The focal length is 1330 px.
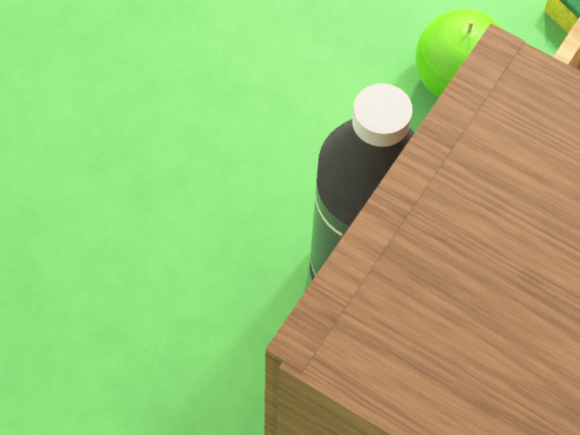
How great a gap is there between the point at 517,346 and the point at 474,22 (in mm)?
370

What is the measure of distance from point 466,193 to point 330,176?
150mm

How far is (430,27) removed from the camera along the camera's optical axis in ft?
2.884

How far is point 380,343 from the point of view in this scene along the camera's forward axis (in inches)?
21.56

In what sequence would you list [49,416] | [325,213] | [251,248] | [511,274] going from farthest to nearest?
1. [251,248]
2. [49,416]
3. [325,213]
4. [511,274]

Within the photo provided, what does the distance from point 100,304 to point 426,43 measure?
0.272 meters

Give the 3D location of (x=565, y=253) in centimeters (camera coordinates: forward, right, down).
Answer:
(56.8, 11.8, 1.5)

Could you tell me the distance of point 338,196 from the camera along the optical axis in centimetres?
71.9

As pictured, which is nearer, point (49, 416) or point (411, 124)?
point (49, 416)

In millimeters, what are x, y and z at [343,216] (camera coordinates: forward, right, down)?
(730, 30, -1)

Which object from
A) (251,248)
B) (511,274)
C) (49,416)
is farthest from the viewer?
(251,248)

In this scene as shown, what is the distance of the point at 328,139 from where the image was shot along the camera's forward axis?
0.732 m

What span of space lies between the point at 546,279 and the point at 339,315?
3.53 inches

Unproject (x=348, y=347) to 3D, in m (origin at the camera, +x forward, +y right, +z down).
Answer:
(0.547, 0.024, 0.054)

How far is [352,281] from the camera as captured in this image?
0.560 m

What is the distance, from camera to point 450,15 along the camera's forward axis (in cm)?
87.6

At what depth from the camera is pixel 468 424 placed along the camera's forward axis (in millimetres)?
533

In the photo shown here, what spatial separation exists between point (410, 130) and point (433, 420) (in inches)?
8.59

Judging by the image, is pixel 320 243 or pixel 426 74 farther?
pixel 426 74

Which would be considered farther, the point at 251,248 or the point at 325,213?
the point at 251,248

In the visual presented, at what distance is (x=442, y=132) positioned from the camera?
594mm

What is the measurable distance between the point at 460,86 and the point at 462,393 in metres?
0.147

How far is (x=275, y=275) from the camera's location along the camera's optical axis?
2.782 feet
